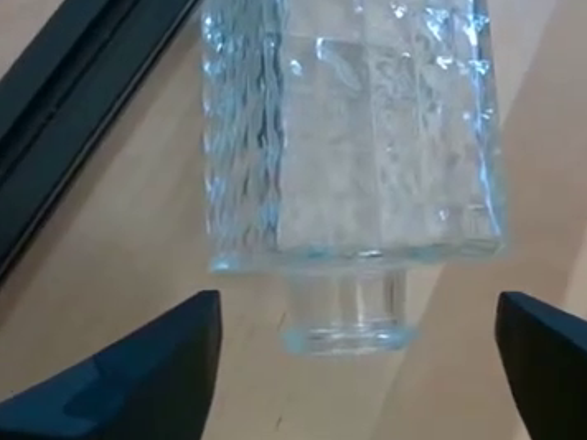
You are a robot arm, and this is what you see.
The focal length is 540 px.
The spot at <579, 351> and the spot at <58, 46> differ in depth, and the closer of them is the spot at <579, 351>.
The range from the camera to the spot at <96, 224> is 126 millimetres.
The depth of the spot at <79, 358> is 122 millimetres.
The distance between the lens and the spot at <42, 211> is 118 millimetres.
